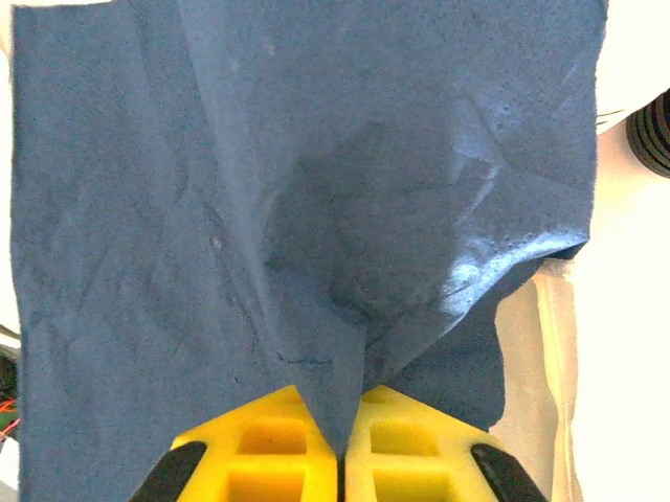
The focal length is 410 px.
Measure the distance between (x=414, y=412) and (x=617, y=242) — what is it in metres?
0.333

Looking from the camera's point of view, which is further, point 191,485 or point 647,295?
point 647,295

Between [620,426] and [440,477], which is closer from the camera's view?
[440,477]

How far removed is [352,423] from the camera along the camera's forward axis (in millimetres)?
68

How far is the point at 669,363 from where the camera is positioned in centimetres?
31.6

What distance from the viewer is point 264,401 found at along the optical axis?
0.078 metres

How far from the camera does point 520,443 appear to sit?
0.332 metres

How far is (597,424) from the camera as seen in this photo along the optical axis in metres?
0.323

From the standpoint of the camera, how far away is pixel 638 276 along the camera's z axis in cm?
32.3

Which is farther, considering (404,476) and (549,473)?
(549,473)

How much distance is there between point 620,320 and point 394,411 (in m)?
0.332

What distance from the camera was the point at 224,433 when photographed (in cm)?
6.6

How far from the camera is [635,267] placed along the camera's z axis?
32.3 cm

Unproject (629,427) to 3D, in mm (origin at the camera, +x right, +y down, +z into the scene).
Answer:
(232, 138, 319)

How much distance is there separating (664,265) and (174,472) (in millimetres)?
387

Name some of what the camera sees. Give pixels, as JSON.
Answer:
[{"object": "blue napkin", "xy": [315, 209]}]

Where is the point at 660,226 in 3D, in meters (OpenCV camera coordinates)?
(0.258, -0.019, 0.322)

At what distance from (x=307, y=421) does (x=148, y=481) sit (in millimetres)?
26
